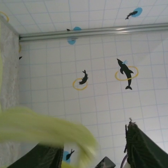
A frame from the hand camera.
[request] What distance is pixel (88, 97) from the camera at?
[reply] 74.3cm.
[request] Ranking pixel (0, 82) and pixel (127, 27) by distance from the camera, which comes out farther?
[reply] Pixel (127, 27).
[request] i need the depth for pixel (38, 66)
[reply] 77.7cm.
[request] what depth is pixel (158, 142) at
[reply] 69.8cm.
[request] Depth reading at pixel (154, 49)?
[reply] 77.3cm.
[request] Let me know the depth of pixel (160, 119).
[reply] 71.4cm.
